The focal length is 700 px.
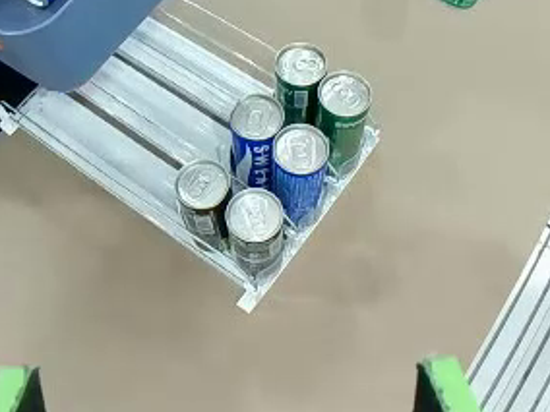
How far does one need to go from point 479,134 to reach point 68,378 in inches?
21.05

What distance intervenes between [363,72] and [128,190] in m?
0.313

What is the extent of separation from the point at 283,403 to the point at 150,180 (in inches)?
11.19

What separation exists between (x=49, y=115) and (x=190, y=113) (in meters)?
0.172

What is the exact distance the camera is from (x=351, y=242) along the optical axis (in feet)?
2.437

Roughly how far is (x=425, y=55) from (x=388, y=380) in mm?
400

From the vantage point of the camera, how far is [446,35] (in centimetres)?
85.4

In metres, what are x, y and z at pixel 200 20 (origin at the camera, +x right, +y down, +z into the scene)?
(-0.094, -0.236, 0.859)

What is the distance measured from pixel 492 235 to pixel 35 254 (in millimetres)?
503

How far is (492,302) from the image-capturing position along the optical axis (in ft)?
2.353

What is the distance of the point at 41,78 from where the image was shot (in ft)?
1.926

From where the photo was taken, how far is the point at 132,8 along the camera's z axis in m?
0.603

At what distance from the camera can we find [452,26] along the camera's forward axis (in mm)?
860

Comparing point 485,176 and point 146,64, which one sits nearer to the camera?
point 485,176

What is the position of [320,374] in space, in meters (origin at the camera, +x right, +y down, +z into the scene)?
(0.047, 0.170, 0.688)

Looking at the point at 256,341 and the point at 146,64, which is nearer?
the point at 256,341

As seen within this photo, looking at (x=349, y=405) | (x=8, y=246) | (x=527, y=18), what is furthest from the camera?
(x=527, y=18)

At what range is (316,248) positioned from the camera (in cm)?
74.1

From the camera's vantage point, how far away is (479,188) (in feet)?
2.527

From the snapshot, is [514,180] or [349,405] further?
[514,180]

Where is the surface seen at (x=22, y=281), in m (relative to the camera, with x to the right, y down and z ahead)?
(-0.273, 0.085, 0.720)

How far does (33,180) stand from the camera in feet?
2.523

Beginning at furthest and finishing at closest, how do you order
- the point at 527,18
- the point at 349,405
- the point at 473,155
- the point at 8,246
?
the point at 527,18 > the point at 473,155 > the point at 8,246 > the point at 349,405
